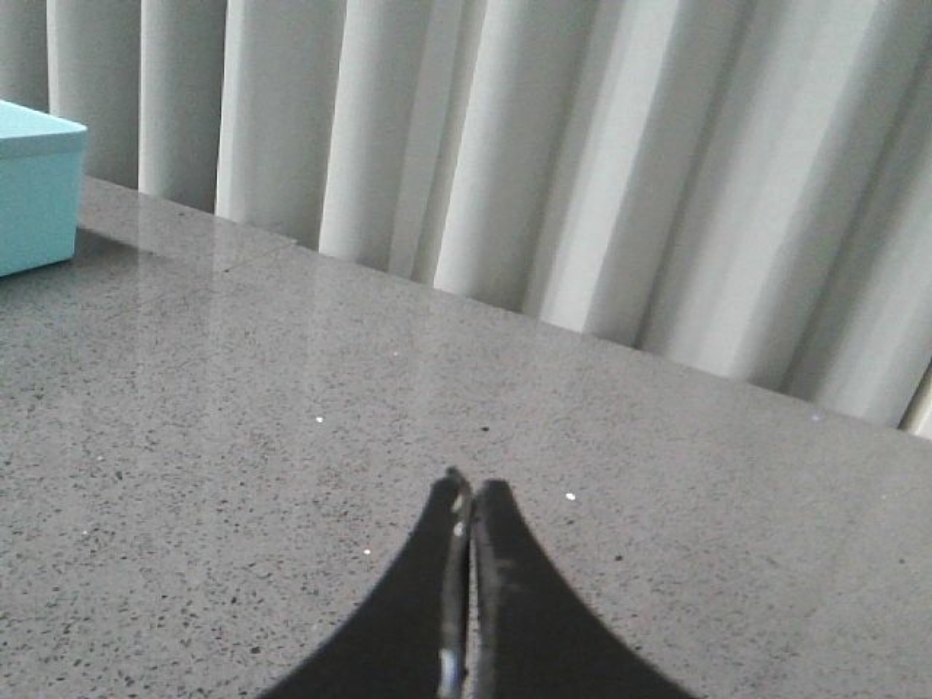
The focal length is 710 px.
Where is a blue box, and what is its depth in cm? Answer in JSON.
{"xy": [40, 144], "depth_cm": 49.0}
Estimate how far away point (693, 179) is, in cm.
61.4
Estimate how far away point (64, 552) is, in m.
0.30
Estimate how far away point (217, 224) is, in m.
0.70
